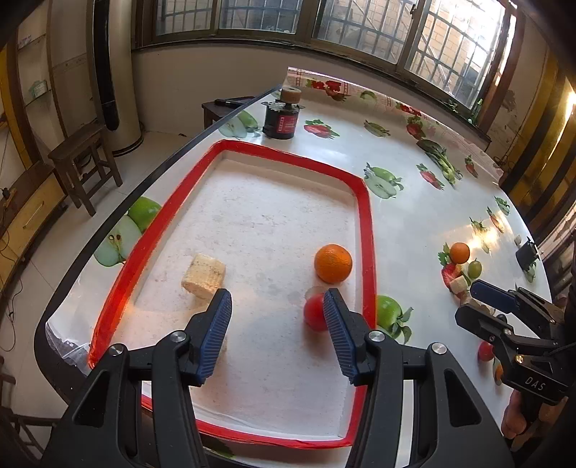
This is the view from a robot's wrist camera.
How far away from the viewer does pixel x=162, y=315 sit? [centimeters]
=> 15.7 centimeters
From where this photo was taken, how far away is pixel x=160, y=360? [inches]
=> 2.4 inches
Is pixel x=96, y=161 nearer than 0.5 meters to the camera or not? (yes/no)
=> no
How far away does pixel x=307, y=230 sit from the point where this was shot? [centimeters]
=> 23.9 centimeters
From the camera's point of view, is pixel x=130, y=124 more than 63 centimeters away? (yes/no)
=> yes
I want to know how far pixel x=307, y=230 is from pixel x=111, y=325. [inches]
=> 8.3 inches
